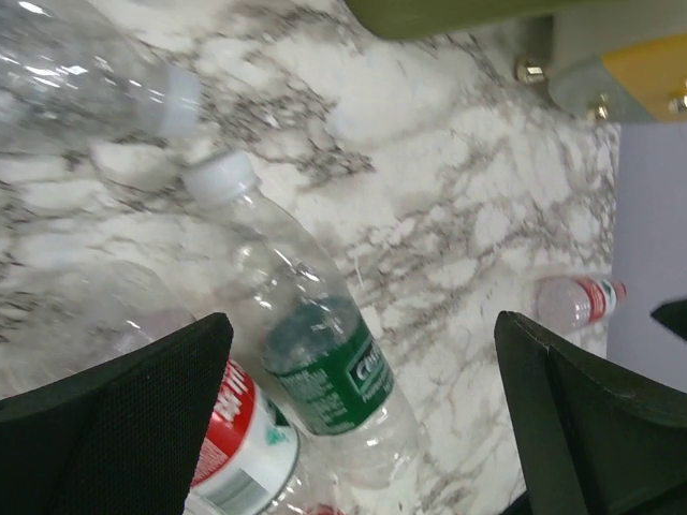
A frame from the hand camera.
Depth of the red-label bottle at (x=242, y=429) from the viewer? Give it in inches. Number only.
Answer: 8.3
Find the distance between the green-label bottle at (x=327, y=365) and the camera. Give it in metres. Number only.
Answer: 0.250
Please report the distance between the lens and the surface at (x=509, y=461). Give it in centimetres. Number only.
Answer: 52.4
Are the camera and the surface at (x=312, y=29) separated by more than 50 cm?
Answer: no
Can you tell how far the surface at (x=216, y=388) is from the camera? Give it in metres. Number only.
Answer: 0.140
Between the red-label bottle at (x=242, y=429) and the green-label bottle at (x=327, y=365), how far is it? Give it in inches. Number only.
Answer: 2.2
